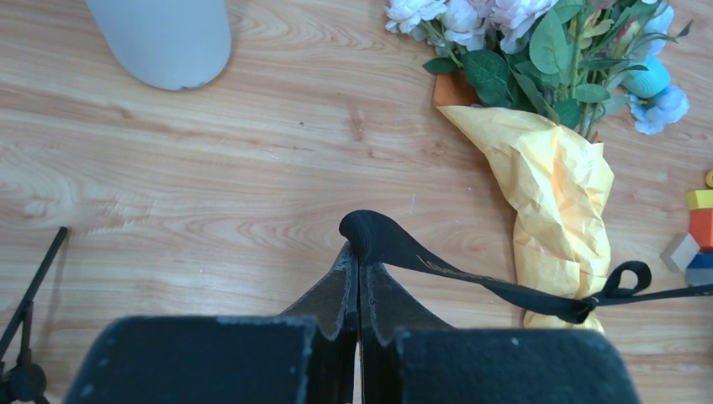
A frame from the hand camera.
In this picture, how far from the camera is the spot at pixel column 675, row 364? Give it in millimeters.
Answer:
433
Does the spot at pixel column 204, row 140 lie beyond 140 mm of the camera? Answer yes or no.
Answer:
Yes
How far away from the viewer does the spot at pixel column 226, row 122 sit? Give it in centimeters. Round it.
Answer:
34
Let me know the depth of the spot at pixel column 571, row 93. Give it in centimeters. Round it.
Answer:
34
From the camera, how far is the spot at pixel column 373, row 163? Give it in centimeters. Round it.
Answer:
37
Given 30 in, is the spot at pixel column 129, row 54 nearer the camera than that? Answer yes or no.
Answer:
Yes
